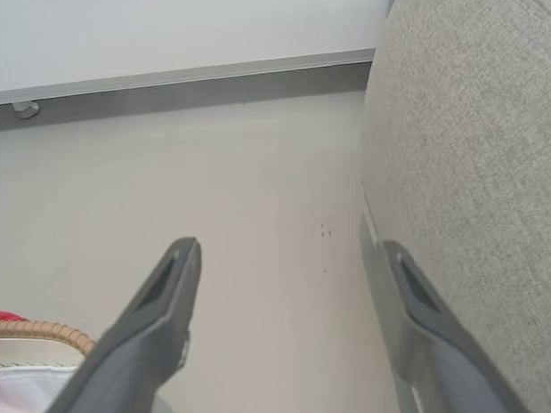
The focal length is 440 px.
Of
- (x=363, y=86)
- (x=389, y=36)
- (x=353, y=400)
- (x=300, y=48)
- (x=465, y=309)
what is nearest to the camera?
(x=465, y=309)

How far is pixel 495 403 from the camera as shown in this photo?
6.3cm

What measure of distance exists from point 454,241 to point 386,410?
0.265 metres

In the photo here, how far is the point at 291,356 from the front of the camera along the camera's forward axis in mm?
450

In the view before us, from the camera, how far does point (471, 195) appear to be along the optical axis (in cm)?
20.0

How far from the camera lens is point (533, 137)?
17.5 centimetres

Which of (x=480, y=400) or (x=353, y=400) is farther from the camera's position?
(x=353, y=400)

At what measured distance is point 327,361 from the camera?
1.452 feet

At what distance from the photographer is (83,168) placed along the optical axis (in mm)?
673

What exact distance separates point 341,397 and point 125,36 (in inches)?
21.42

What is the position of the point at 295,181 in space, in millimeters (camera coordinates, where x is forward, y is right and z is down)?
(620, 29, -36)

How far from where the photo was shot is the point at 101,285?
0.529 meters

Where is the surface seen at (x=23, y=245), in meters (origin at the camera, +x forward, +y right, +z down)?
(0.581, -0.339, 0.052)

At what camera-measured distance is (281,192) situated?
0.606 meters

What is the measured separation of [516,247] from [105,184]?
590mm

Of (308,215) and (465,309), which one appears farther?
(308,215)

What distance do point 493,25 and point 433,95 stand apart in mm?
43

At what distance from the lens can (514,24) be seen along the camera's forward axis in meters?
0.203

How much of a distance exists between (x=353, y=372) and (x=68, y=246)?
0.399 metres

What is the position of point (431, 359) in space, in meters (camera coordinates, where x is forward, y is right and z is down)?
(0.074, 0.028, 0.027)

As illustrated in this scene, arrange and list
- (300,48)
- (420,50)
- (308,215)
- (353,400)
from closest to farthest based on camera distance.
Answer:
(420,50) < (353,400) < (308,215) < (300,48)

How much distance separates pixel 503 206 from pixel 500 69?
0.065 metres

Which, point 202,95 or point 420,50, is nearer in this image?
point 420,50
